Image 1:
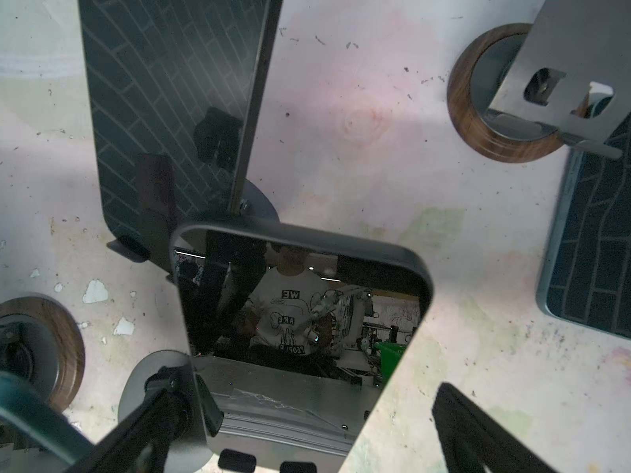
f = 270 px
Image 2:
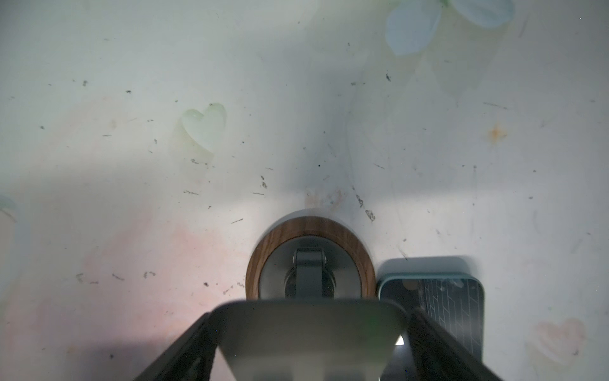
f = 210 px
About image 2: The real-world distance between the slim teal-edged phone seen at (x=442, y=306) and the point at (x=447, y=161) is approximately 10 centimetres.
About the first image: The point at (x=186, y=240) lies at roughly 7 centimetres from the camera.
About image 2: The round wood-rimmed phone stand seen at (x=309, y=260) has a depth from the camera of 13 centimetres.
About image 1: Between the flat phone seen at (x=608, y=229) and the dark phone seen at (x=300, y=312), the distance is 23 centimetres.
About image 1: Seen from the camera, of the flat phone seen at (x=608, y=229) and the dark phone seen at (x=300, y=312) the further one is the flat phone.
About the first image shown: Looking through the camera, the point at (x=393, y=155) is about 21 centimetres away.
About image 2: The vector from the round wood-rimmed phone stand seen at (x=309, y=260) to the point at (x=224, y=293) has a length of 8 centimetres.
